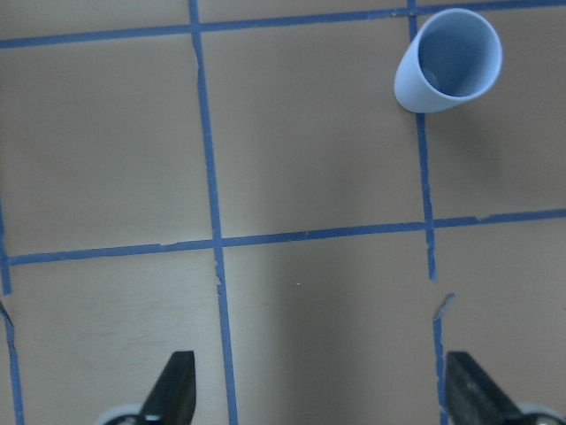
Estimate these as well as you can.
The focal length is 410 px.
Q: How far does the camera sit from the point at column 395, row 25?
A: 454 mm
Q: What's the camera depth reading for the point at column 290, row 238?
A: 465 mm
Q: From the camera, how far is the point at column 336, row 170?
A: 461 mm
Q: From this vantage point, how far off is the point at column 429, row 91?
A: 366 mm
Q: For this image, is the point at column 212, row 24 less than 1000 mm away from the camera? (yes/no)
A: Yes
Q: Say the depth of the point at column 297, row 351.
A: 472 mm
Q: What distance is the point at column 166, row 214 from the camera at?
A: 460 mm
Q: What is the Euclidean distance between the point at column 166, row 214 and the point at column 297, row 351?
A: 214 mm
